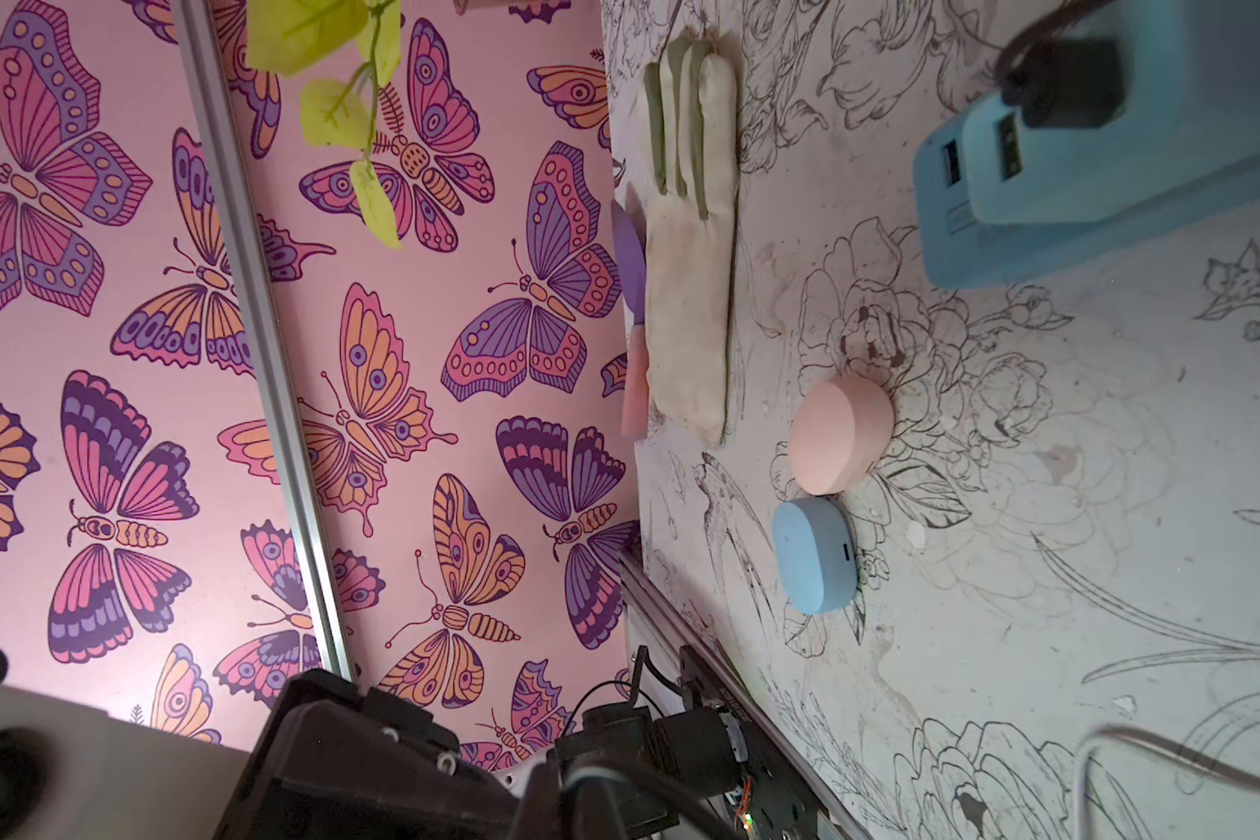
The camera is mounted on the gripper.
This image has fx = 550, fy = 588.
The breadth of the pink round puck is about 4 cm.
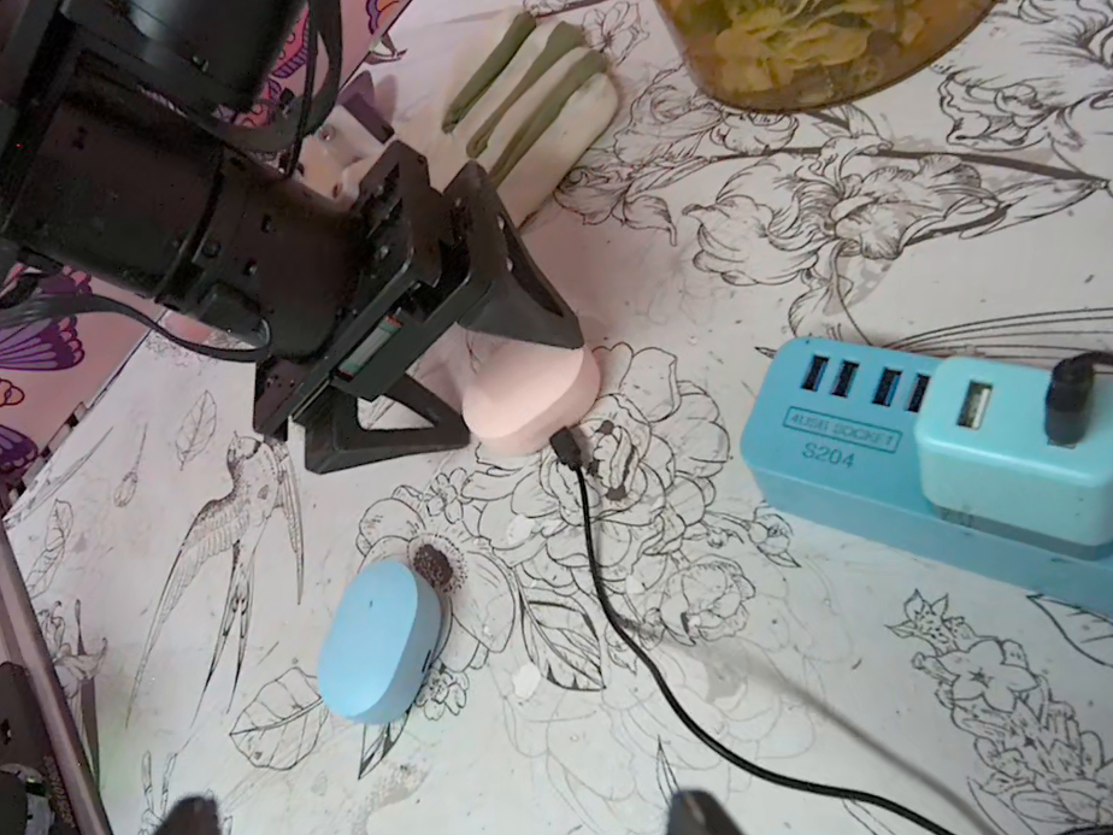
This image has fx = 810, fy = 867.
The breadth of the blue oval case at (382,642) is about 4 cm.
